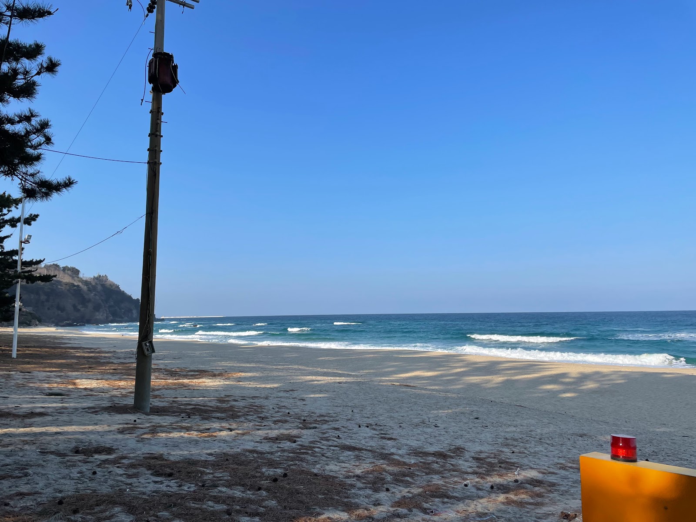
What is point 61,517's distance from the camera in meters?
2.98

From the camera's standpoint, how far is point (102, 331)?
63438 mm

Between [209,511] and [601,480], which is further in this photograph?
[209,511]

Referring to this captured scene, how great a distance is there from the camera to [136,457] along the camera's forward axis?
4.39 metres

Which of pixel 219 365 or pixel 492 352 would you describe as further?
pixel 492 352

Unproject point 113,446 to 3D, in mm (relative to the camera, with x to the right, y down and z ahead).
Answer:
(-2489, 1971, 4711)

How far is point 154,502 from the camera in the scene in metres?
3.38

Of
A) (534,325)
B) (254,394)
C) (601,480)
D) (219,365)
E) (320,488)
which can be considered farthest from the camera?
(534,325)

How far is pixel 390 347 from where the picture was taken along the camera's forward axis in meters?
34.8

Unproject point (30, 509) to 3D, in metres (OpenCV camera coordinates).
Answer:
(-2.19, 1.71, 3.06)

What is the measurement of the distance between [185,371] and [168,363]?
11.9ft

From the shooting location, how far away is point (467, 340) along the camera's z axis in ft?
139

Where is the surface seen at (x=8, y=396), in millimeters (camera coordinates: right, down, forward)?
(-5386, 2159, 7043)

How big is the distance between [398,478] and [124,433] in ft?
10.7

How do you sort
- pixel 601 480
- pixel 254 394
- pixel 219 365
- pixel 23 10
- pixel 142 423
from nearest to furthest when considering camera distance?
pixel 601 480, pixel 142 423, pixel 23 10, pixel 254 394, pixel 219 365

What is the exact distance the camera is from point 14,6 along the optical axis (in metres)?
7.24

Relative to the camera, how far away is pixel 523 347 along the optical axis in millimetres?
34438

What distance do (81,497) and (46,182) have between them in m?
6.59

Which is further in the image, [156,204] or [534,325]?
[534,325]

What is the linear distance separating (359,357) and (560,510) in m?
19.7

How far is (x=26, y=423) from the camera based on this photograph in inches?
211

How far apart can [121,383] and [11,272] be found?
12.9 meters

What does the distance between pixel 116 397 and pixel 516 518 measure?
6988 mm
